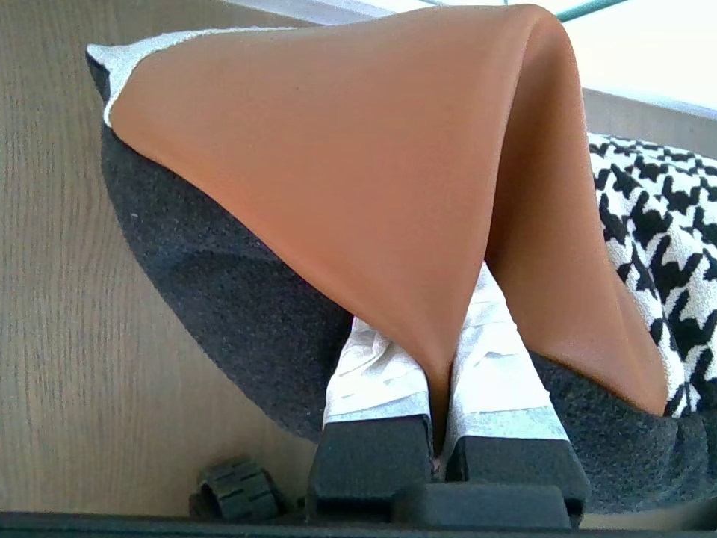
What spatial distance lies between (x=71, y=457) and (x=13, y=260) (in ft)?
0.678

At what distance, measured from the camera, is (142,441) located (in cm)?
52.8

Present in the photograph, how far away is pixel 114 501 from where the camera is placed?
0.523 meters

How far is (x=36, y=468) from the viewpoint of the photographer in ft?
1.575

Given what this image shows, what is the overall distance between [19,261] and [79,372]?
0.393 feet

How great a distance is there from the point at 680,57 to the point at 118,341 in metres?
0.859

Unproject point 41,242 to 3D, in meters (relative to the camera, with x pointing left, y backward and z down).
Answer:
(0.286, -0.447, -0.024)

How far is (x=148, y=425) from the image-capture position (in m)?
0.528

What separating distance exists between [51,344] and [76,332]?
2.3 centimetres

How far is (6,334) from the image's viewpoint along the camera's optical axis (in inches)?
17.61

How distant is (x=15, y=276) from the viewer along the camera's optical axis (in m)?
0.442

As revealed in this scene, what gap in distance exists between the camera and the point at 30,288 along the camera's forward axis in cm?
45.0

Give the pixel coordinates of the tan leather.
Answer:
[439,335]

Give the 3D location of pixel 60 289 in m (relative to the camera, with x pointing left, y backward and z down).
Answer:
(0.278, -0.461, 0.020)

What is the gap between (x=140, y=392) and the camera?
0.518 meters
